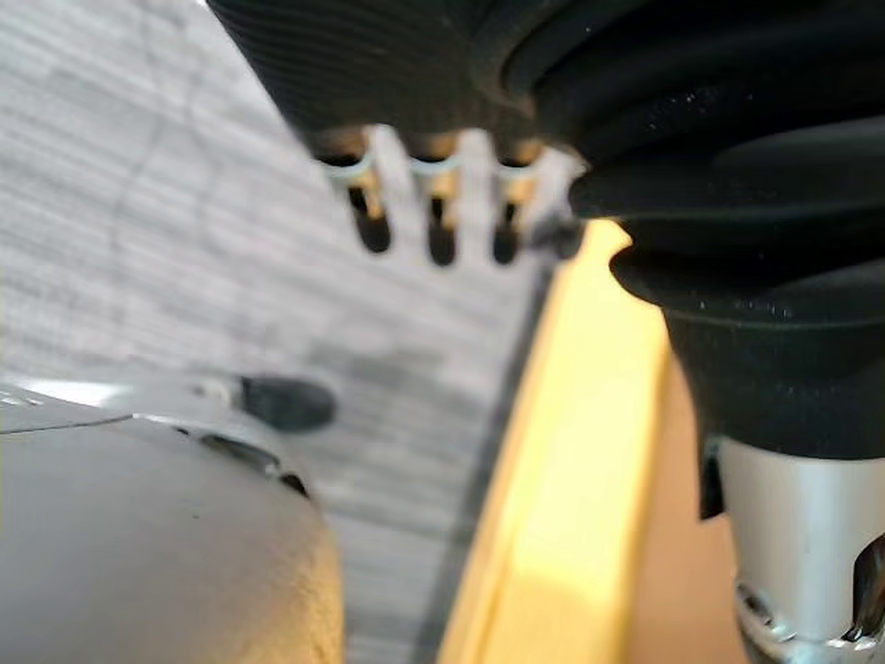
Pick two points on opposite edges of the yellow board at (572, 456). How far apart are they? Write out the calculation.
Actual span ~ 16.0 cm
Endpoints: (507, 437), (647, 478)
Span in the image = sqrt((647 - 507)**2 + (478 - 437)**2) = 146 px
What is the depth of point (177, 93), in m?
0.526
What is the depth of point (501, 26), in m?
0.059
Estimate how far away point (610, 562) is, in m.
0.436
